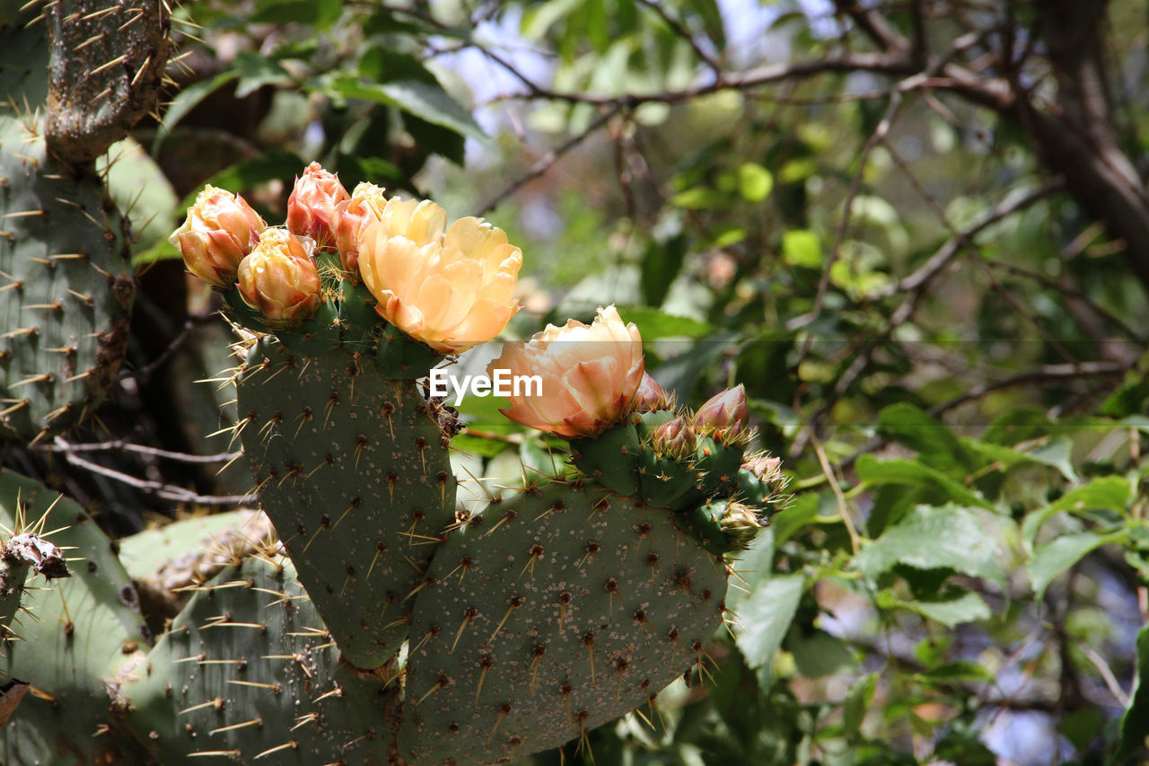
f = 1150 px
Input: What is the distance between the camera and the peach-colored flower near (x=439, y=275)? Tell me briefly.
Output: Somewhere near 42.1 centimeters.
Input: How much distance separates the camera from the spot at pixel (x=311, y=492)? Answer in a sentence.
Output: The depth is 47.6 centimeters.
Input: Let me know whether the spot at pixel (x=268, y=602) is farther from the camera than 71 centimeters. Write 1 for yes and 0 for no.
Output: 0
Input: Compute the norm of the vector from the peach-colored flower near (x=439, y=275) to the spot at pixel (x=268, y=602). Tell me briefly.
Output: approx 19.4 centimeters
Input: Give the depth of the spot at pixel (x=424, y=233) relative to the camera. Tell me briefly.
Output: Around 43.2 centimeters.
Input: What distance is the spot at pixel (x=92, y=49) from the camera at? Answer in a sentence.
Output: The depth is 54.2 centimeters.
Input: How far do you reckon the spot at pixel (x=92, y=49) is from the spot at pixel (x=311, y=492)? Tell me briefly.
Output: Best guess: 24.4 centimeters.
